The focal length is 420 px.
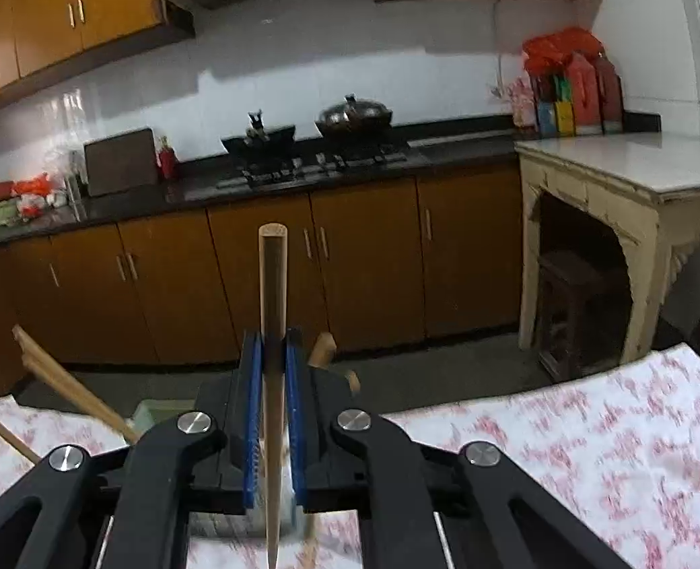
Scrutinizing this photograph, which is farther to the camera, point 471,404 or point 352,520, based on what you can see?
point 471,404

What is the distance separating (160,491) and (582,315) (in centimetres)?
132.0

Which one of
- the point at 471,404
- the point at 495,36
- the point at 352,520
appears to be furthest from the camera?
the point at 495,36

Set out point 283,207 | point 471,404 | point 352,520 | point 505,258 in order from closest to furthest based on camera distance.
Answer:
point 352,520 < point 471,404 < point 283,207 < point 505,258

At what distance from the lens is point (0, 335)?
1.42 metres

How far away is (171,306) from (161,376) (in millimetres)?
385

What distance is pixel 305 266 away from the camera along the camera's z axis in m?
1.52

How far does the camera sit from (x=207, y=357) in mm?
1691

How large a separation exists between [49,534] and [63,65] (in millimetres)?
2110

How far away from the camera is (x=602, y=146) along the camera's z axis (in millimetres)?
1138

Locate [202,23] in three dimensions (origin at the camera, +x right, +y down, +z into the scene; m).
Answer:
(-0.667, -1.247, 1.615)

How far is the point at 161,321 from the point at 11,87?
1.41 meters

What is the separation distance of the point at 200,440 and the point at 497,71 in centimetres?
214.5

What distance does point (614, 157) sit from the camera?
951 mm

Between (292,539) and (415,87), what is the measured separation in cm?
189.0

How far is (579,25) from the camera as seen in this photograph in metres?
1.65

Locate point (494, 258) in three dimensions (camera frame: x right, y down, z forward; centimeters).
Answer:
(56.3, -8.9, 154.5)

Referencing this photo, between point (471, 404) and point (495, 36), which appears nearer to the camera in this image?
point (471, 404)

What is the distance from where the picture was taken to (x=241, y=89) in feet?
5.76

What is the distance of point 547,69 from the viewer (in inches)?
63.71

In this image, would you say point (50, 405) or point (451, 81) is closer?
point (50, 405)

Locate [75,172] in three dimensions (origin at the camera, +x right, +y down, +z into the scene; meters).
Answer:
(-1.451, -0.576, 1.801)

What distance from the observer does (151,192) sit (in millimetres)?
1663
